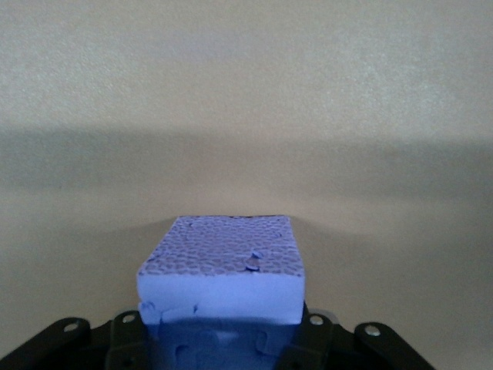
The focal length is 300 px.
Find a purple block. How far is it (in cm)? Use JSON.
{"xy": [218, 266], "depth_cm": 10.8}
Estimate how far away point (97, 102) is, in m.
0.145
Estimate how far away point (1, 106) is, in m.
0.144
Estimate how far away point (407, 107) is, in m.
0.149
